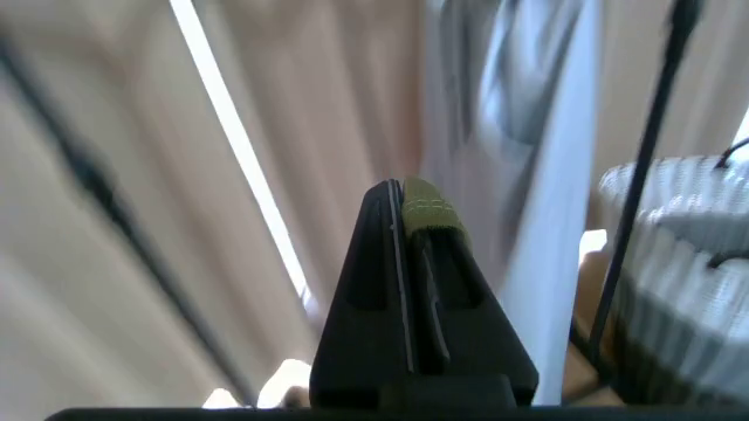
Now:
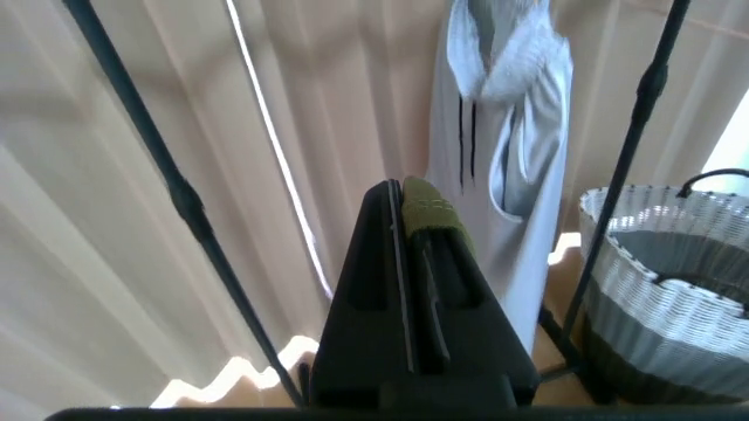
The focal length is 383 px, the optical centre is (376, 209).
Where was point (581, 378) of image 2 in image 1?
[618, 394]
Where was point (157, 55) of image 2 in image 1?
[75, 16]
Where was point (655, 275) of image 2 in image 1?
[709, 256]
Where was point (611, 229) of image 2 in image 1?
[641, 212]
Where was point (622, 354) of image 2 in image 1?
[669, 363]
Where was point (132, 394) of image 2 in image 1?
out of view
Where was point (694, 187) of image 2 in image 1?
[733, 156]
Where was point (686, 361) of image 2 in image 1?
out of view
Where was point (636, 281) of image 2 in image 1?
[684, 266]
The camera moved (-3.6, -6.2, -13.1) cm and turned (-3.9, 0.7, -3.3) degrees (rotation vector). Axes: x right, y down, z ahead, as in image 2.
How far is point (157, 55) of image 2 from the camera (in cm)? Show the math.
Same point in image 1: (75, 16)
Lens distortion: small
With the camera's turn undone = (75, 16) rotated by (3.9, -0.7, 3.3) degrees = (68, -38)
Disparity in y = -38 - 55 = -93 px
Pixels from centre = -38 - 209 = -247 px
Depth = (focal length · move down - pixels from centre · move ahead) / disparity = (383 · (-6.2) - (-247) · (-13.1)) / (-93) = (-2374.6 - 3235.7) / (-93) = -5610.3 / (-93) = 60.3 cm
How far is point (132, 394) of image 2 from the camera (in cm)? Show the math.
Same point in image 1: out of view, so can't triangulate
Depth ≈ 106.3 cm
